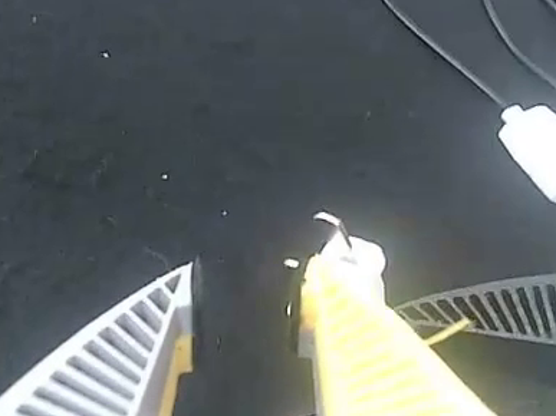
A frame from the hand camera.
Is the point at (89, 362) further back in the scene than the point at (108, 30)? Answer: No
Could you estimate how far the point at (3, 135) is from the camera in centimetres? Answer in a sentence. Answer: In camera coordinates, the point at (3, 135) has a depth of 27 centimeters.
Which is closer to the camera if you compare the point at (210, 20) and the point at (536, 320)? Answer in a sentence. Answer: Looking at the point at (210, 20) and the point at (536, 320), what sits nearer the lens is the point at (536, 320).
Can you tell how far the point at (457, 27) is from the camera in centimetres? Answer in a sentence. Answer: From the viewpoint of this photo, the point at (457, 27) is 45 centimeters away.
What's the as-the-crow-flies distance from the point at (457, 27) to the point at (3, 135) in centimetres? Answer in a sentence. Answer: Going straight from the point at (457, 27) to the point at (3, 135) covers 31 centimeters.
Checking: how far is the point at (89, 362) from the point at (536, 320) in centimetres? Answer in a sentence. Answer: The point at (536, 320) lies at a distance from the point at (89, 362) of about 11 centimeters.
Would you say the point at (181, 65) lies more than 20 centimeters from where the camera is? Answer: Yes
